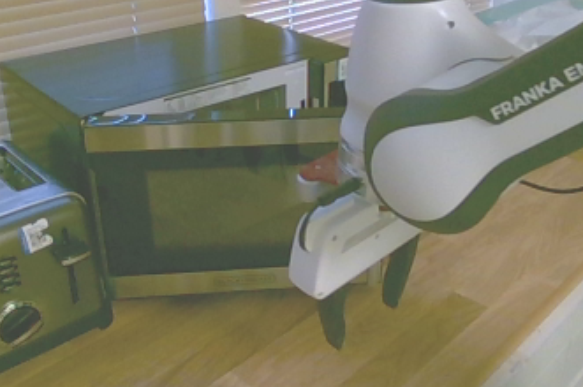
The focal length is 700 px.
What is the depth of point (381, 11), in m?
0.522
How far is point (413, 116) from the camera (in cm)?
43.5
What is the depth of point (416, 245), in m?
0.697
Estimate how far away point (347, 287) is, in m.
0.631
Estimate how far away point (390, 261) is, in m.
0.709
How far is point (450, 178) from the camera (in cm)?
42.5
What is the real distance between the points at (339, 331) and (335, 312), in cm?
2.6
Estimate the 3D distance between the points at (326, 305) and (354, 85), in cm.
21.7
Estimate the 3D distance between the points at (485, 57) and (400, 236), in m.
0.211
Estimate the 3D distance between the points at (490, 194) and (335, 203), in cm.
17.8
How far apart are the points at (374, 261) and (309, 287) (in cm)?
7.8
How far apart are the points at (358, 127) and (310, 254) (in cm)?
11.1
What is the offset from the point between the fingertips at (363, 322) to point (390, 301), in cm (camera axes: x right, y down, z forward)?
3.0, -1.7, 2.1
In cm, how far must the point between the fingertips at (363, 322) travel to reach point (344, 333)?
5.0
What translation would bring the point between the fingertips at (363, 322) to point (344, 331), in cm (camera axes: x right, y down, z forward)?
-2.3, -0.3, -4.6
